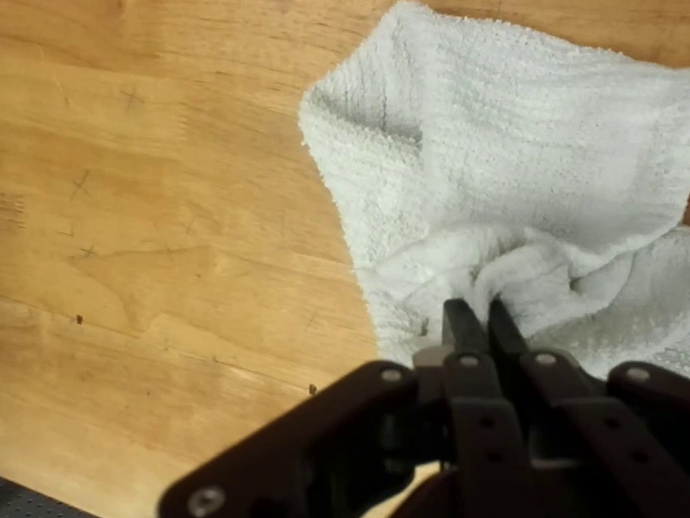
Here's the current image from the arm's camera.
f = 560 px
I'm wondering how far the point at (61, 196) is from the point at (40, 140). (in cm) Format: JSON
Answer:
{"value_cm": 3.3}
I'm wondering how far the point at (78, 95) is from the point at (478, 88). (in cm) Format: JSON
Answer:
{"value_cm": 22.3}
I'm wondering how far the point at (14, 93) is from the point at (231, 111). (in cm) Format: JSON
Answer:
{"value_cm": 14.1}
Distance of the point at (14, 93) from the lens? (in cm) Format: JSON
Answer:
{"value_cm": 32.7}
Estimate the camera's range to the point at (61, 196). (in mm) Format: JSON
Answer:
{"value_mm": 335}
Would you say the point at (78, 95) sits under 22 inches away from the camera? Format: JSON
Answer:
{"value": true}
